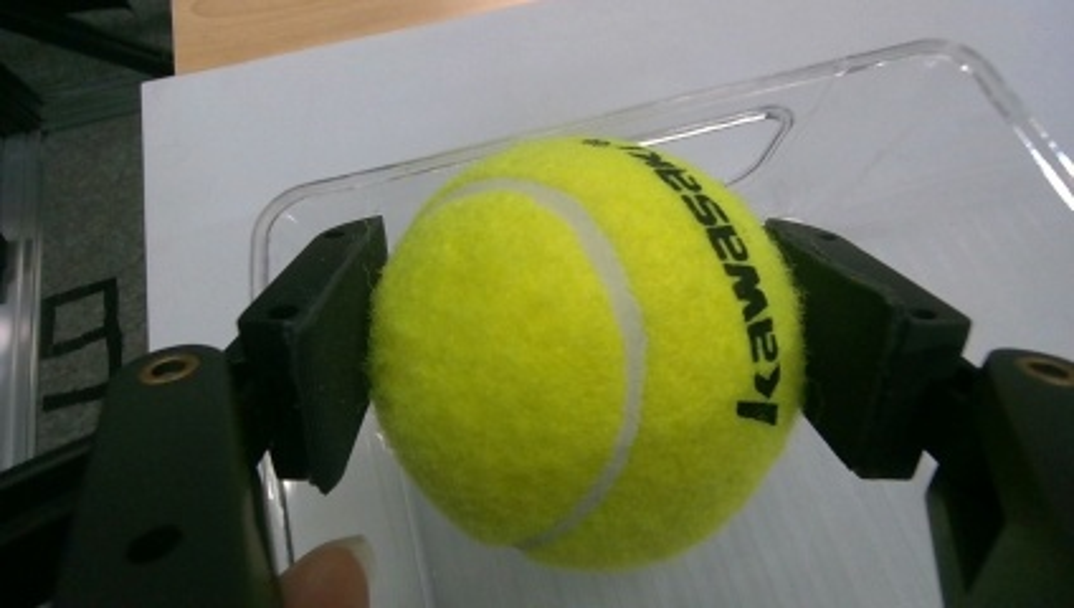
1. How much is the width of the tennis ball?
67mm
